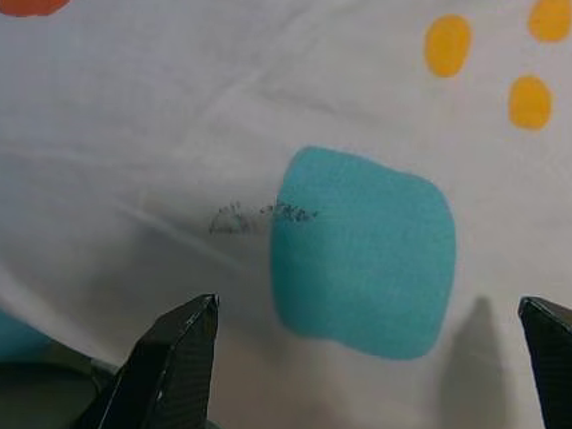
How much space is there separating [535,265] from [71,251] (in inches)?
5.37

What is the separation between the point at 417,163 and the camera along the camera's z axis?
129mm

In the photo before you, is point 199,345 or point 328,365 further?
point 328,365

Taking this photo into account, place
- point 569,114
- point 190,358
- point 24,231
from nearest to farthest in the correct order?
point 190,358, point 569,114, point 24,231

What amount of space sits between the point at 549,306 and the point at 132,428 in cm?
7.8

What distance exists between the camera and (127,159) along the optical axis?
0.516 ft

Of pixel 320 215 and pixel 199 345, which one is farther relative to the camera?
pixel 320 215

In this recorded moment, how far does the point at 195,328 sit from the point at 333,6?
0.089 m

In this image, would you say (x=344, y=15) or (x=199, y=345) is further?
(x=344, y=15)

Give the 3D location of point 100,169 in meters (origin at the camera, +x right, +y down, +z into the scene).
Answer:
(-0.053, -0.013, 0.162)

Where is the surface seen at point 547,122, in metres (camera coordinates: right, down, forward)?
(0.062, -0.022, 0.126)

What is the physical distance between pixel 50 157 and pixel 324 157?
88 mm

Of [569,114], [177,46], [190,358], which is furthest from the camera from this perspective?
[177,46]

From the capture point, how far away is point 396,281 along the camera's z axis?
5.05 inches

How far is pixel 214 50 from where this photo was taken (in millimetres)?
148

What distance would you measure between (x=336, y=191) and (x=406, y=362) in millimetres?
46

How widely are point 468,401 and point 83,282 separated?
0.402ft

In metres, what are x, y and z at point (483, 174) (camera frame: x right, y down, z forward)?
(0.047, -0.009, 0.126)

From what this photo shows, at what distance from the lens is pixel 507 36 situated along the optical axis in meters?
0.130

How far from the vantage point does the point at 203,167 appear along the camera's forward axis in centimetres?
14.6

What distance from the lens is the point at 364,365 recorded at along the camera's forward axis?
13.5 centimetres

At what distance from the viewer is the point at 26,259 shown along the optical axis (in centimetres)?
18.9

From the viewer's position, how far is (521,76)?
0.424ft
